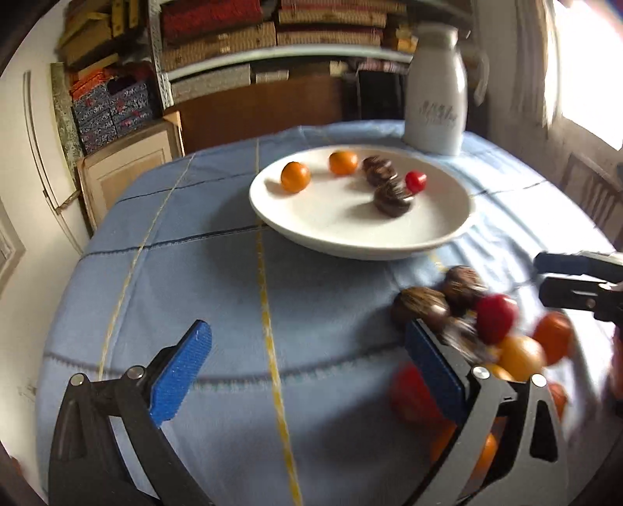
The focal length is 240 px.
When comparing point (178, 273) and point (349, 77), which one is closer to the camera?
point (178, 273)

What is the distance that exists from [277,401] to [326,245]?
4.36 inches

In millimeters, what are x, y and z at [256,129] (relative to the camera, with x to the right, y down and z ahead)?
(-245, -597, 1004)

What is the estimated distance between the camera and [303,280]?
19.7cm

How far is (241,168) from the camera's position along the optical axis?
396mm

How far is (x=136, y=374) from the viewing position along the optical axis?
0.197 feet

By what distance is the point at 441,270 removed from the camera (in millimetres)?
192

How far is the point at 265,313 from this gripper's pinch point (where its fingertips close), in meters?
0.056

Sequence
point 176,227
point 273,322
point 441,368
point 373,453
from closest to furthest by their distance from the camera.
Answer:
point 441,368 < point 373,453 < point 273,322 < point 176,227

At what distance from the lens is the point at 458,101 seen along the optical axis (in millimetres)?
334

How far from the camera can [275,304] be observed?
18.2cm

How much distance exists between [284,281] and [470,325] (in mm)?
149

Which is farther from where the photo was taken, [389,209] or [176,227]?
[176,227]

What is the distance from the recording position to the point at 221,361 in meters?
0.147

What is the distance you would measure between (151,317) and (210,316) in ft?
0.197

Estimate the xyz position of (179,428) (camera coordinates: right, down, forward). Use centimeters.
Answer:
(-8.3, 11.1, 10.8)

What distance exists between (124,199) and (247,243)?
342 millimetres

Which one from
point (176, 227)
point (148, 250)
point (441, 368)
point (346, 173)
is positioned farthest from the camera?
point (346, 173)

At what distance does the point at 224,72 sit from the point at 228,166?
848 millimetres

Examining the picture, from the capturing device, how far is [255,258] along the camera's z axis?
0.222 metres

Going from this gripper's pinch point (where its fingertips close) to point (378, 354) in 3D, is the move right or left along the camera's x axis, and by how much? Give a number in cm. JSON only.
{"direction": "right", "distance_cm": 4.7}

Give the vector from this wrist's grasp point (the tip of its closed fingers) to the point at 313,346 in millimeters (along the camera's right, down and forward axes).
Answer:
(4, 26, 23)

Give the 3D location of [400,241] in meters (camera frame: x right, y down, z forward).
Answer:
(0.086, -0.014, 0.213)

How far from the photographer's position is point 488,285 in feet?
0.566

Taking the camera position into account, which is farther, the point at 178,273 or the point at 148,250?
the point at 148,250

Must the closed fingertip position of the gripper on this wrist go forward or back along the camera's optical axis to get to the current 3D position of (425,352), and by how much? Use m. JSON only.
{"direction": "back", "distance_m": 0.045}

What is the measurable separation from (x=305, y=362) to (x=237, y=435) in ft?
0.216
